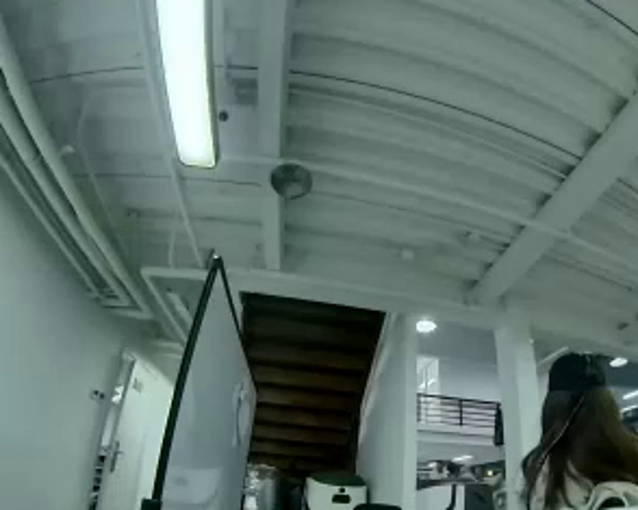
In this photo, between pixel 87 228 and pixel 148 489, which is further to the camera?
pixel 148 489

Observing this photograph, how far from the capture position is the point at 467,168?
183.5 cm

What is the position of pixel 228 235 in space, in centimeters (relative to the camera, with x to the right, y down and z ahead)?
(-66.8, -15.9, 250.3)

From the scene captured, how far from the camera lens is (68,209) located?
1.940 meters

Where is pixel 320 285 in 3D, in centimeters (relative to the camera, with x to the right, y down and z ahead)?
(0.7, 22.0, 244.1)

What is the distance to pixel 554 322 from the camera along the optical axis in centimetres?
247.7

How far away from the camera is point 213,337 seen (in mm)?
807

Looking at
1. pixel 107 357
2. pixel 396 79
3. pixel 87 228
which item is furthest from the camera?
pixel 107 357

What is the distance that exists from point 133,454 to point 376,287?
328.1cm

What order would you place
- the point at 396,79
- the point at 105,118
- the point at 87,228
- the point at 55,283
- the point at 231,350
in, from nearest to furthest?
the point at 231,350 → the point at 396,79 → the point at 105,118 → the point at 87,228 → the point at 55,283

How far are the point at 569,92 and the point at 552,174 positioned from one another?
0.519 m

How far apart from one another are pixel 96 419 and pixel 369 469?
8.897ft

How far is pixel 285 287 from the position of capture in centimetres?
250.2

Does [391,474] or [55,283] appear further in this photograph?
[55,283]

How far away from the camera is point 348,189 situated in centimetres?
207.2

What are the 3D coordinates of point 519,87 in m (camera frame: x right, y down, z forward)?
(0.896, -0.841, 1.401)

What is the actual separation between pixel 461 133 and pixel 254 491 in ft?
9.569

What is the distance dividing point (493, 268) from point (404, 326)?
2.731 ft

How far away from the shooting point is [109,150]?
1978 mm

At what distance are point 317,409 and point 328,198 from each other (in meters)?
2.172

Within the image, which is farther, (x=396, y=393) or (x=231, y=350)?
(x=396, y=393)

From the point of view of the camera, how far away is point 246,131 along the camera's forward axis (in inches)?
73.06

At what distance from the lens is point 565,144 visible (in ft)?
5.101
